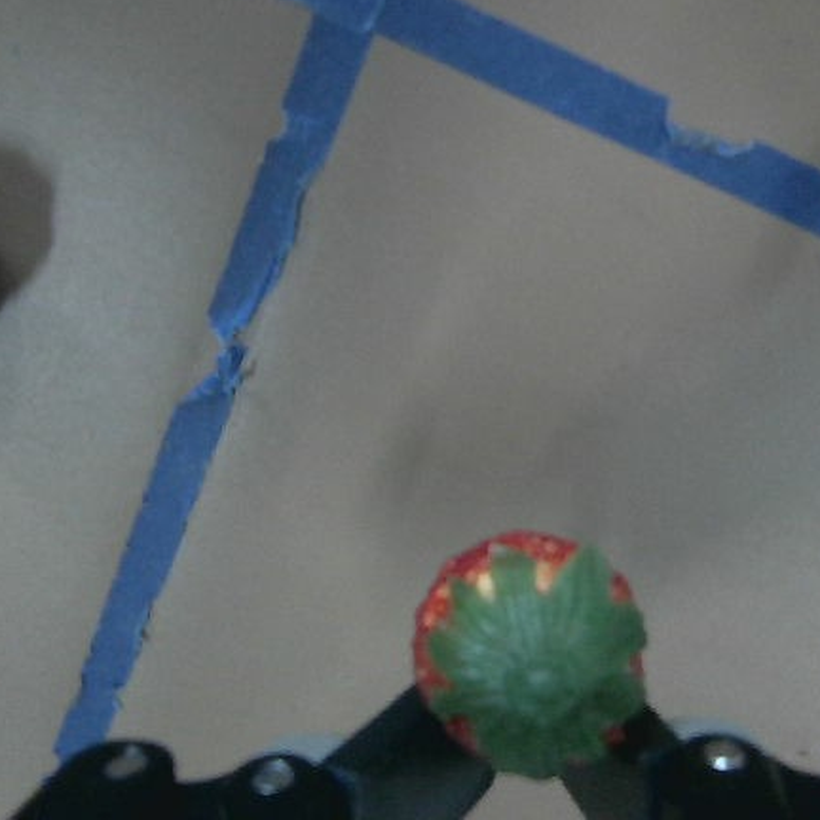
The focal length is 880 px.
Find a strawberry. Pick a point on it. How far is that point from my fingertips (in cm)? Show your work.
Where the fingertips would meet: at (516, 684), depth ~ 16.0 cm
Strawberry: at (528, 640), depth ~ 11.4 cm
Ahead = object depth - fingertip depth = 11.4 - 16.0 = -4.6 cm
Right of the fingertips ~ -0.2 cm
Down from the fingertips ~ -2.2 cm
Total distance = sqrt(ahead**2 + right**2 + down**2) = sqrt((-4.6)**2 + (-0.2)**2 + (-2.2)**2) = 5.1 cm
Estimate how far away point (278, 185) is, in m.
0.149
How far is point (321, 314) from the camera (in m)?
0.158
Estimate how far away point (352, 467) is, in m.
0.169
